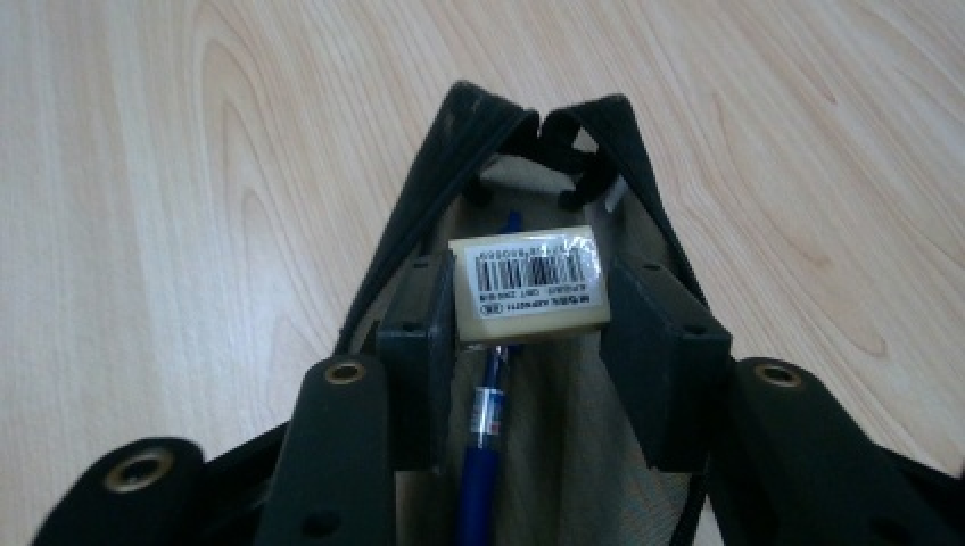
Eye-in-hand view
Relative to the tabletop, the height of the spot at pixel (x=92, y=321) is 0.000 m.
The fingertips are 0.083 m off the tabletop.
